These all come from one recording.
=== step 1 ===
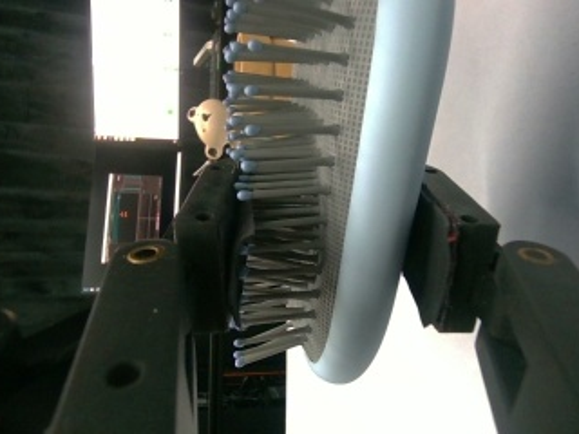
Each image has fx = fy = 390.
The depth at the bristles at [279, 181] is 0.10 m.
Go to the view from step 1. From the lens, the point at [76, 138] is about 2.17 m away.
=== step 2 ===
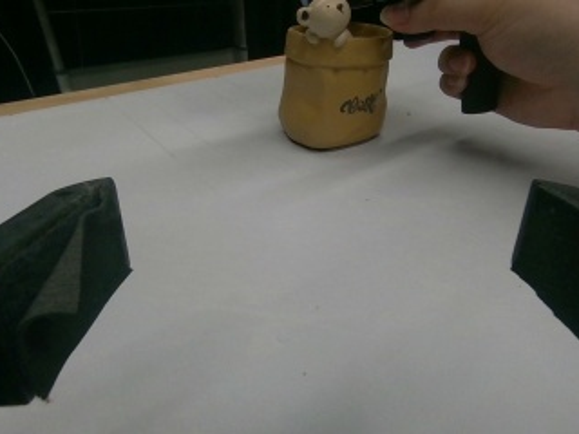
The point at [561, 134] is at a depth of 0.32 m.
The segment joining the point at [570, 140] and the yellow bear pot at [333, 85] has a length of 0.21 m.
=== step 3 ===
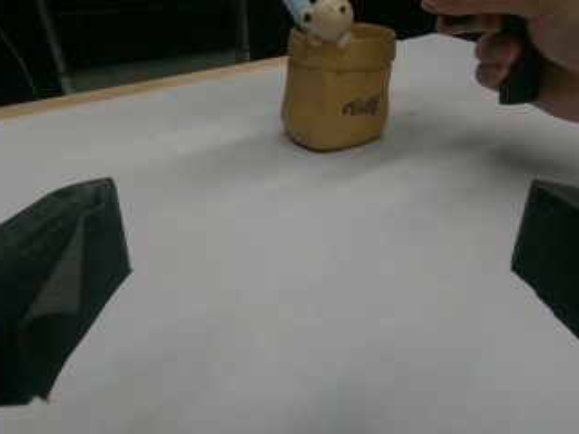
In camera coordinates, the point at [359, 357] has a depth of 0.15 m.
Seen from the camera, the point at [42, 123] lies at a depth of 0.34 m.
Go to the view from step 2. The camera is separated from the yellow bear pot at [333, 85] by 0.27 m.
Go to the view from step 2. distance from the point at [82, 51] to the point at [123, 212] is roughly 1.52 m
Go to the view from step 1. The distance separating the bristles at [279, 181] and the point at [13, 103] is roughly 2.59 m.
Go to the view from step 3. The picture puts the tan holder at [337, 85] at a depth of 0.27 m.
